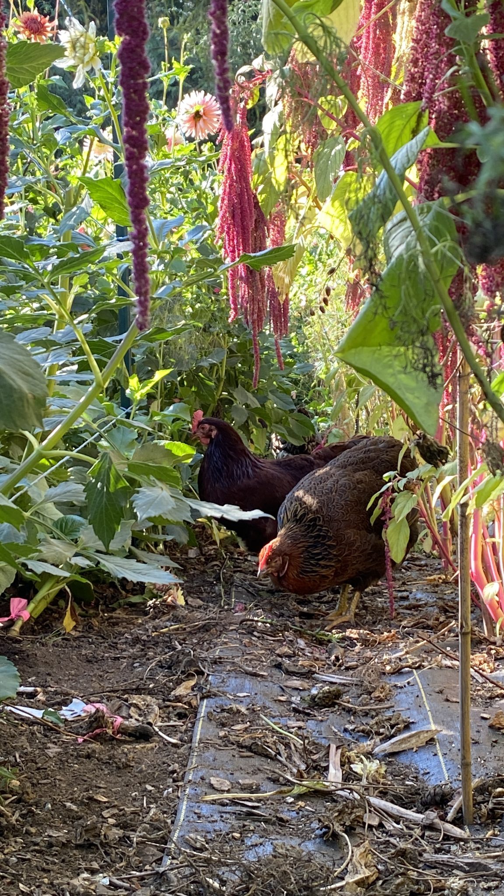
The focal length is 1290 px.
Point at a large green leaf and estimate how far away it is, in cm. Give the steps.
Location: (404, 316)
Edge pixels: (392, 397), (426, 203)
Size in pixels = √((426 - 392)² + (397 - 203)²) = 197 px
True size ≈ 21.8 cm
Distance = focal length × true size / size in pixels = 1290 × 21.8 / 197 = 142.8 cm
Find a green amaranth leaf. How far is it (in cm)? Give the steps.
Location: (385, 193)
Edge pixels: (357, 238), (424, 127)
Size in pixels = √((424 - 357)² + (238 - 127)²) = 130 px
True size ≈ 14.6 cm
Distance = focal length × true size / size in pixels = 1290 × 14.6 / 130 = 144.9 cm
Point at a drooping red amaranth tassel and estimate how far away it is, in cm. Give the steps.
Location: (236, 209)
Edge pixels: (230, 322), (241, 108)
Size in pixels = √((241 - 230)² + (322 - 108)²) = 214 px
True size ≈ 41.7 cm
Distance = focal length × true size / size in pixels = 1290 × 41.7 / 214 = 251.4 cm
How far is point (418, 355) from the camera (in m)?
1.436
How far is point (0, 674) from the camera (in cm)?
209.7
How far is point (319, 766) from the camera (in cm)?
267.4
